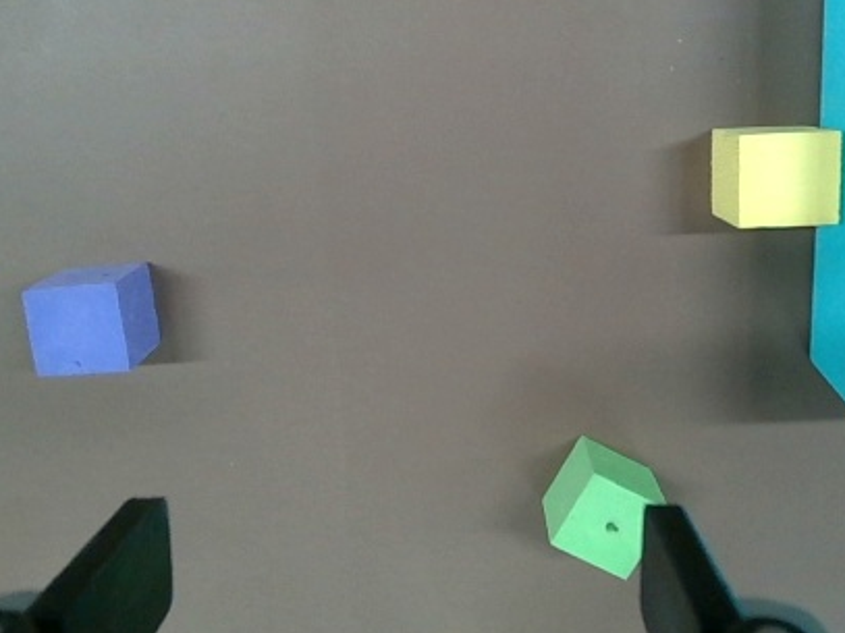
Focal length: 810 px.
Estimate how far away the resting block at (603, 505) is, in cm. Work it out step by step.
Physical size ≈ 7.8 cm
Endpoints: (579, 556), (626, 457)
Apparent size = √((626 - 579)² + (556 - 457)²) = 110 px
Distance = focal length · physical size / apparent size = 810 · 7.8 / 110 = 57.4 cm
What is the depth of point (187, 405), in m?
0.591
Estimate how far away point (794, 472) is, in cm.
59.9
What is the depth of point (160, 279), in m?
0.573
